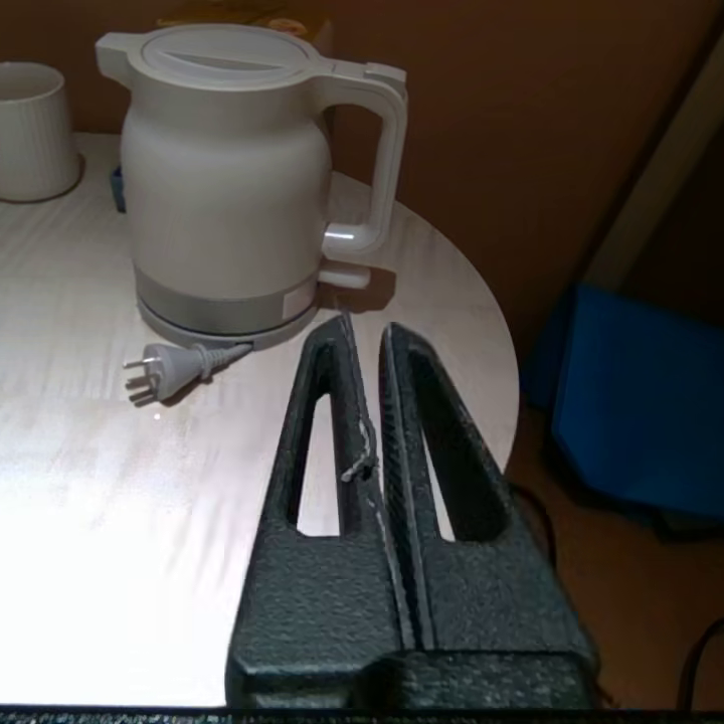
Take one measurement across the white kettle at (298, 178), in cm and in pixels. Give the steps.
Real size ~ 16.7 cm
Opposite edges: (125, 188), (398, 173)
Size in the image = sqrt((398 - 125)**2 + (188 - 173)**2) = 273 px
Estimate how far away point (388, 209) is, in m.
0.429
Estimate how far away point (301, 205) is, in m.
0.389
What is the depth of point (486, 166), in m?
0.694
